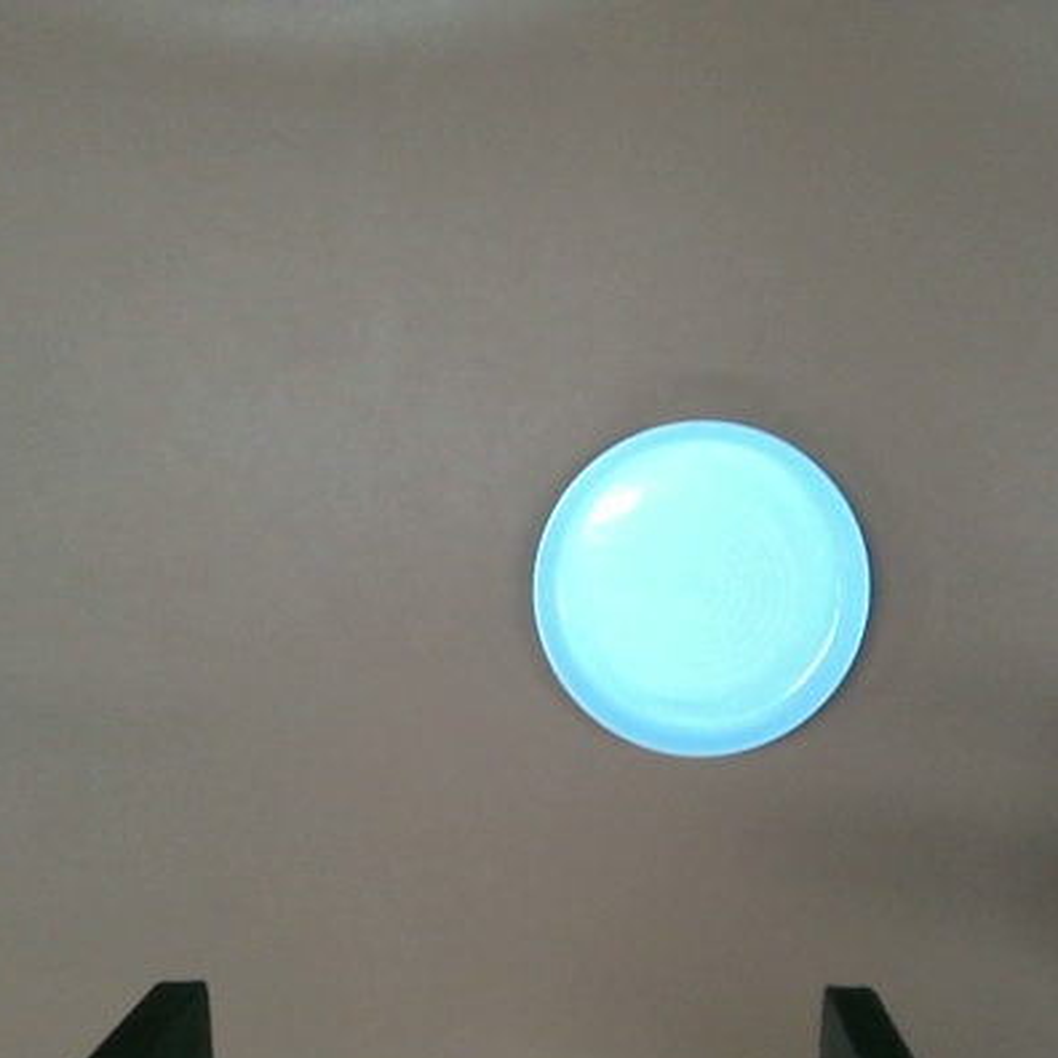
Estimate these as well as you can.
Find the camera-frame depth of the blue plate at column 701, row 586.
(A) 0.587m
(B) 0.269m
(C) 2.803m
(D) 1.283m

A

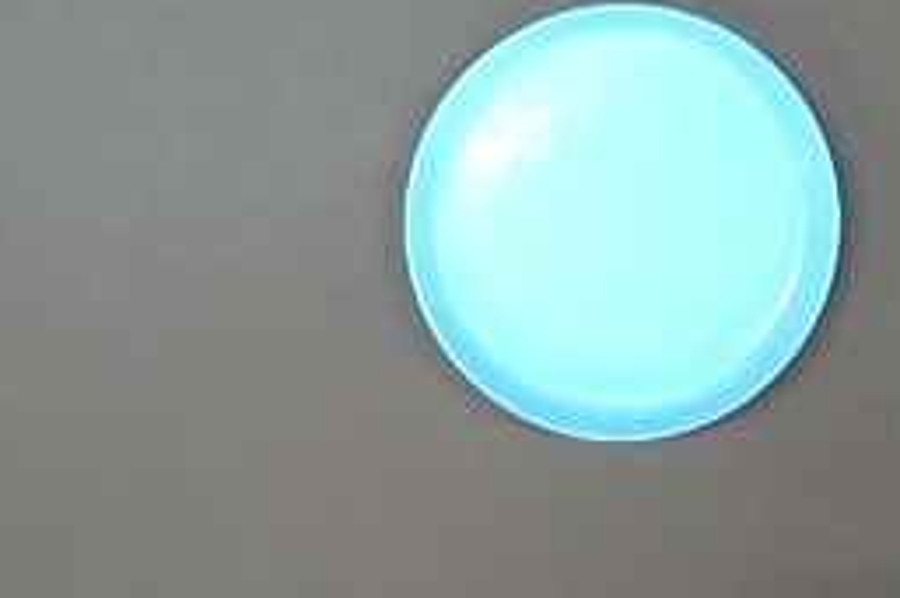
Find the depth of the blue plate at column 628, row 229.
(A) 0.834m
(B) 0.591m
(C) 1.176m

B

